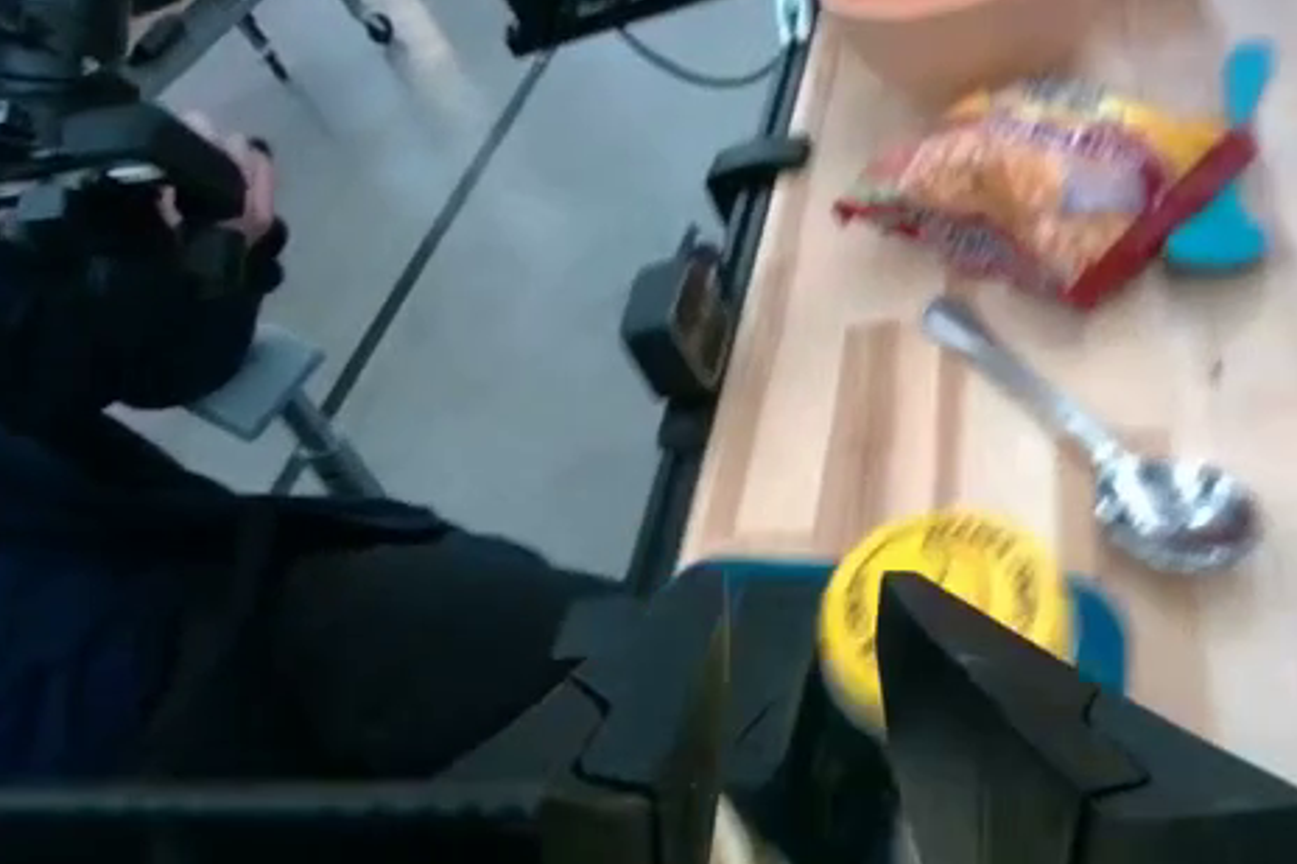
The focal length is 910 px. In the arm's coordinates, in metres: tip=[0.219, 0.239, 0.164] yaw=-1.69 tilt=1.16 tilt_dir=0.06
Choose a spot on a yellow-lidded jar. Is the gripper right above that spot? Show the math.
Yellow-lidded jar: at (965, 549)
Where the gripper would land: below the image
Offset right in the image ≈ 0.016 m
Offset up in the image ≈ 0.052 m
Image right, in the arm's axes = (cos(yaw), sin(yaw)) = (cos(-1.69), sin(-1.69)) = (-0.119, -0.993)
Image up, in the arm's axes = (-sin(yaw), cos(yaw)) = (0.993, -0.119)
Move = offset right × image right + offset up × image up = 0.016 × (-0.119, -0.993) + 0.052 × (0.993, -0.119) = (0.050, -0.022) m
Target = tip + move = (0.219, 0.239) + (0.050, -0.022) = (0.269, 0.217) m
Length of the move = √(0.050² + (-0.022)²) = 0.055 m
Lined up (within 0.02 m)? 0.055 ≥ 0.02, so no
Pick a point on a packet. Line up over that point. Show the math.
Packet: at (1052, 180)
Where the gripper would land: below the image
Offset right in the image ≈ 0.076 m
Offset up in the image ≈ 0.257 m
Image right, in the arm's axes = (cos(yaw), sin(yaw)) = (cos(-1.69), sin(-1.69)) = (-0.119, -0.993)
Image up, in the arm's axes = (-sin(yaw), cos(yaw)) = (0.993, -0.119)
Move = offset right × image right + offset up × image up = 0.076 × (-0.119, -0.993) + 0.257 × (0.993, -0.119) = (0.246, -0.106) m
Target = tip + move = (0.219, 0.239) + (0.246, -0.106) = (0.465, 0.133) m
Length of the move = √(0.246² + (-0.106)²) = 0.268 m
Lined up already (within 0.02 m)? 0.268 ≥ 0.02, so no
